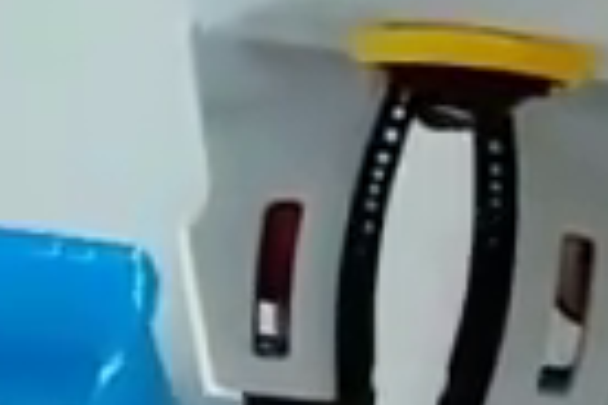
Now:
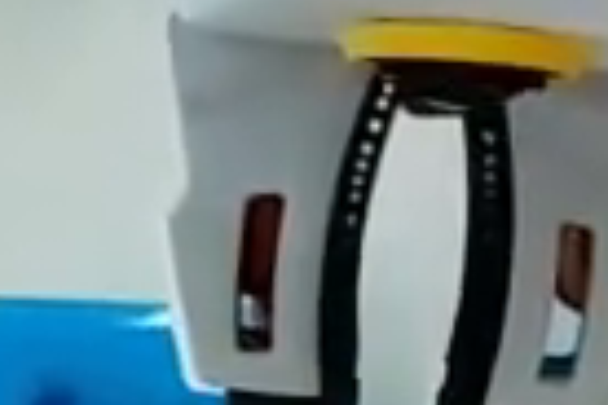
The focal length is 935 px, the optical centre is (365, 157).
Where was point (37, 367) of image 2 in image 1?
out of view
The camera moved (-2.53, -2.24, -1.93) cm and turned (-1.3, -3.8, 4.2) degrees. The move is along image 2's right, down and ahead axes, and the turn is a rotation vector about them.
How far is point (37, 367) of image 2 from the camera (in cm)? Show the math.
In image 1: out of view, so can't triangulate
Depth by eye: about 29.7 cm
